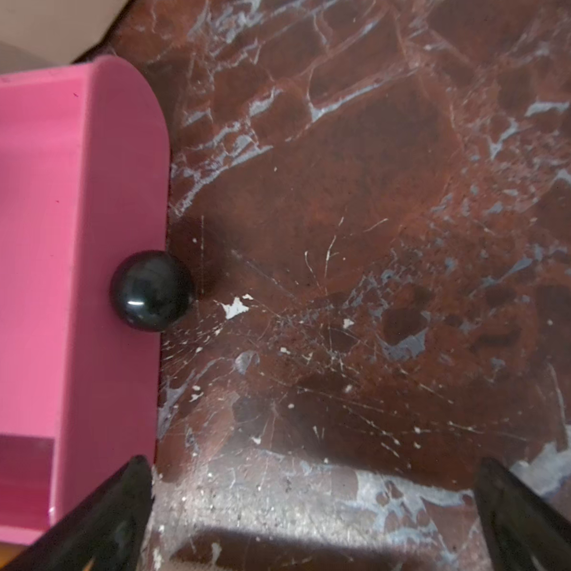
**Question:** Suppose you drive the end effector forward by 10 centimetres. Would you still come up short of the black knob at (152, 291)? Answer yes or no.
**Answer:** no

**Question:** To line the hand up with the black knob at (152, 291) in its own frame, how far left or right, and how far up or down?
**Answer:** 6.0 centimetres left, 3.3 centimetres up

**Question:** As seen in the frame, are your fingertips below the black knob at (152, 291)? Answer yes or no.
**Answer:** yes

